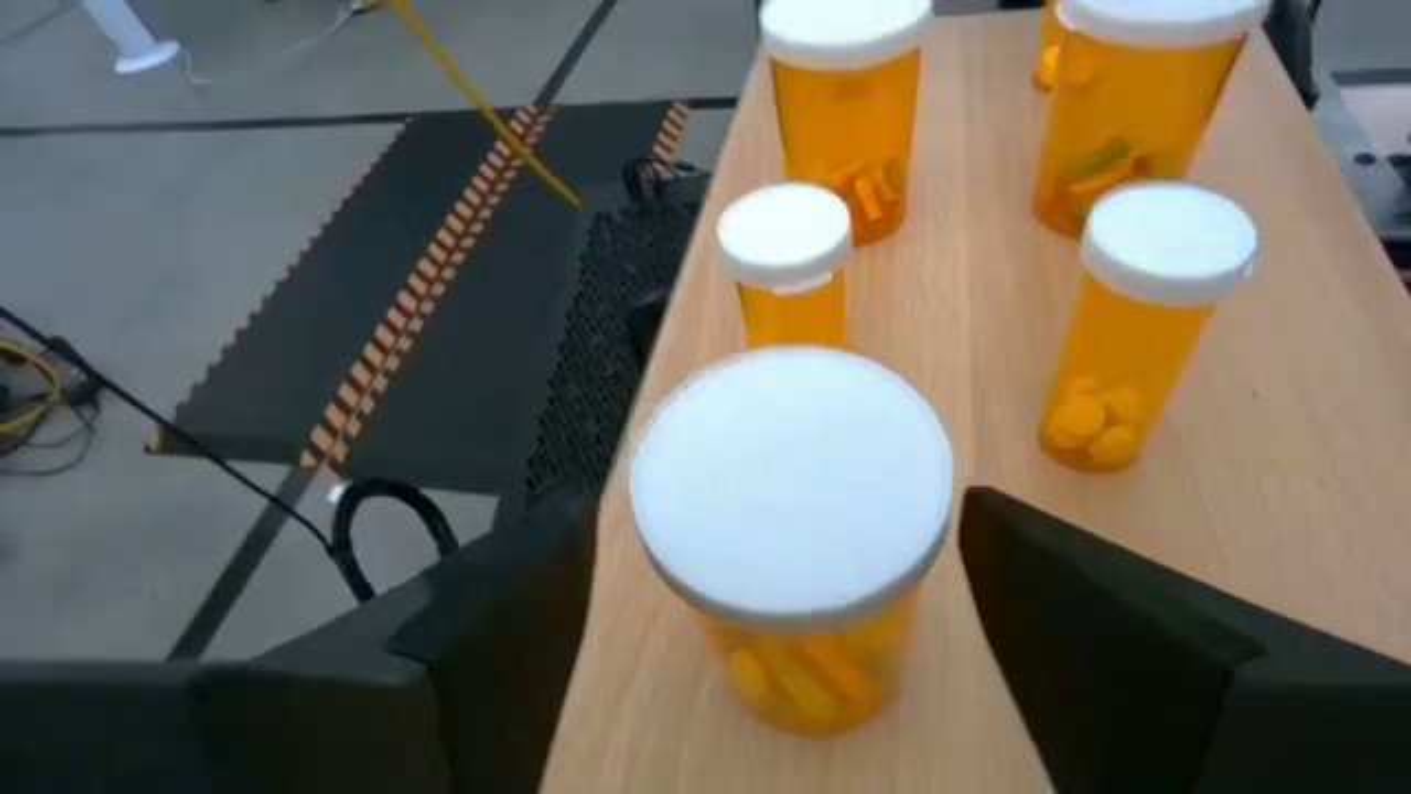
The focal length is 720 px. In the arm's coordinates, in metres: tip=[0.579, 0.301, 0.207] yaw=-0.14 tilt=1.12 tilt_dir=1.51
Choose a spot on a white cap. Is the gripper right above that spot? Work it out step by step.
White cap: at (790, 462)
Going straight down, the gripper lands at: (777, 529)
Error right in the image ≈ 0.003 m
Error up in the image ≈ -0.001 m
Image right, in the arm's axes = (cos(yaw), sin(yaw)) = (cos(-0.14), sin(-0.14)) = (0.990, -0.140)
Image up, in the arm's axes = (-sin(yaw), cos(yaw)) = (0.140, 0.990)
Move = error right · image right + error up · image up = 0.003 · (0.990, -0.140) + (-0.001) · (0.140, 0.990) = (0.003, -0.001) m
Target = tip + move = (0.579, 0.301) + (0.003, -0.001) = (0.582, 0.300) m
Distance to move = √(0.003² + (-0.001)²) = 0.003 m
Lined up (within 0.02 m)? 0.003 < 0.02, so yes
